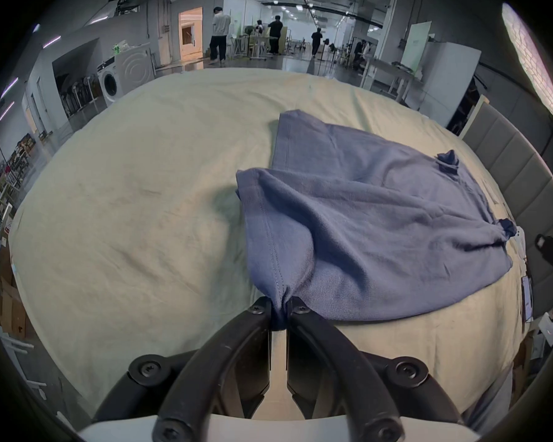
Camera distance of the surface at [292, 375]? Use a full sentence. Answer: The surface at [292, 375] lies at roughly 0.075 meters from the camera.
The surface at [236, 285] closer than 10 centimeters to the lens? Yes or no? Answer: No
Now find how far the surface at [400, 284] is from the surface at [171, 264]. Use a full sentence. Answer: Going straight from the surface at [171, 264] to the surface at [400, 284] covers 0.226 meters.
